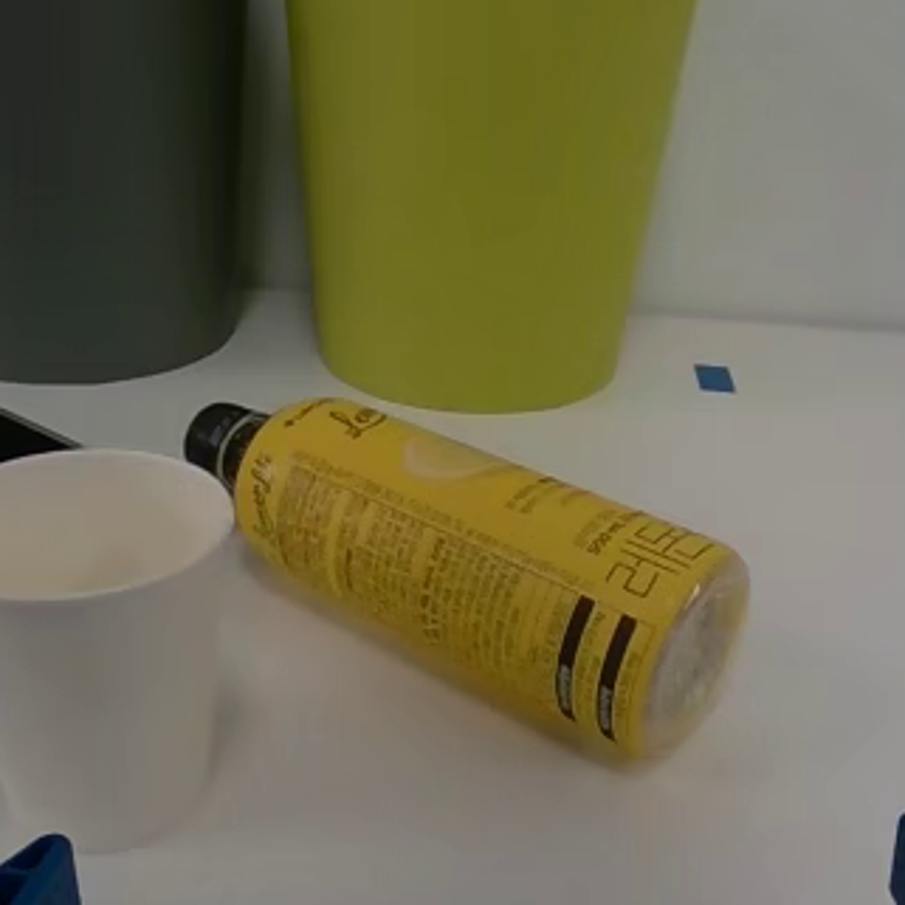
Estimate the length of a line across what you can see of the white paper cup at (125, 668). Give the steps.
Physical size: about 9.9 cm
Edges: (37, 456), (185, 810)
Apparent size = sqrt((185 - 37)^2 + (810 - 456)^2) = 384 px
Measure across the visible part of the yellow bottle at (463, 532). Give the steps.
Physical size: about 6.4 cm
Edges: (415, 652), (493, 458)
Apparent size = sqrt((493 - 415)^2 + (652 - 458)^2) = 209 px
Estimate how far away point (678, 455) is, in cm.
50.8
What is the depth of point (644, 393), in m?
0.571
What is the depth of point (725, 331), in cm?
66.5
